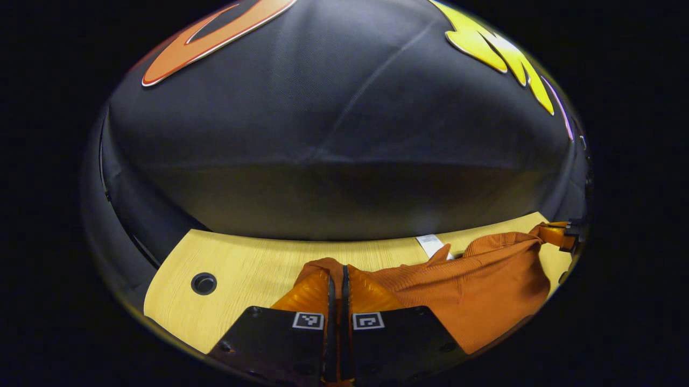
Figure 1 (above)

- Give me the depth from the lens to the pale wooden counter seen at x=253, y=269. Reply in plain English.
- Relative to the camera, the pale wooden counter seen at x=253, y=269 sits at a depth of 25.9 cm.
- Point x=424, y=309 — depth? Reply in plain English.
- Point x=424, y=309 appears at a camera distance of 6.2 cm.
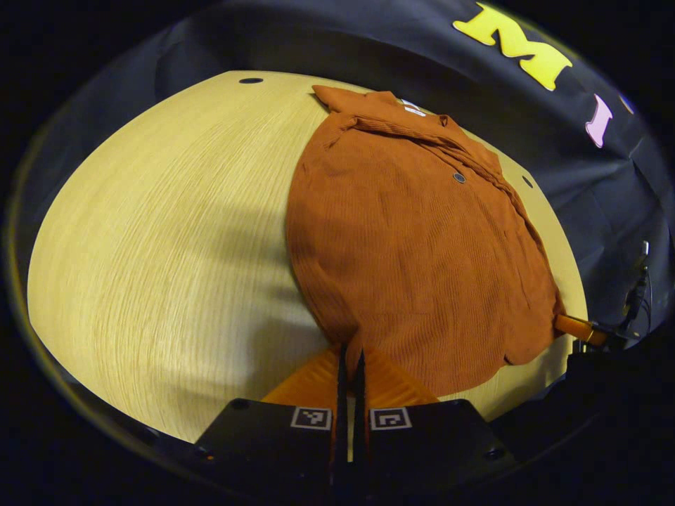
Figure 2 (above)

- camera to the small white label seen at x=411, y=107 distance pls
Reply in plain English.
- The distance from the camera to the small white label seen at x=411, y=107 is 40.7 cm.
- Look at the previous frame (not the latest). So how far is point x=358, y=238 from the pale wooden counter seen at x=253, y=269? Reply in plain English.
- As the crow flies, point x=358, y=238 to the pale wooden counter seen at x=253, y=269 is 20.3 cm.
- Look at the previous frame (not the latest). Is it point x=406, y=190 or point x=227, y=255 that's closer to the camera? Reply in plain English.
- Weighing point x=406, y=190 against point x=227, y=255 for camera distance, the nearer is point x=406, y=190.
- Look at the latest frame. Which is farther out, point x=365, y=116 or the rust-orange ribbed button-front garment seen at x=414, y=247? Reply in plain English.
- Of point x=365, y=116 and the rust-orange ribbed button-front garment seen at x=414, y=247, the camera is farther from point x=365, y=116.
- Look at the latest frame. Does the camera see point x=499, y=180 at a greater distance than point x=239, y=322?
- Yes
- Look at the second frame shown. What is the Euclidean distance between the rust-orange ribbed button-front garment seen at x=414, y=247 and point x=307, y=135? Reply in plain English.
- The straight-line distance between the rust-orange ribbed button-front garment seen at x=414, y=247 and point x=307, y=135 is 19.9 cm.
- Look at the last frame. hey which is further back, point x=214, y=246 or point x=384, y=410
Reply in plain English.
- Checking point x=214, y=246 against point x=384, y=410, the farther from the camera turns out to be point x=214, y=246.
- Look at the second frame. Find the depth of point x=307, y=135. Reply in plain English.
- The distance between the lens and point x=307, y=135 is 24.4 cm.
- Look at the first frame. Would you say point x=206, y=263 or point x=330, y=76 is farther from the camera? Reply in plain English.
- Comparing point x=206, y=263 with point x=330, y=76, the object at greater depth is point x=206, y=263.
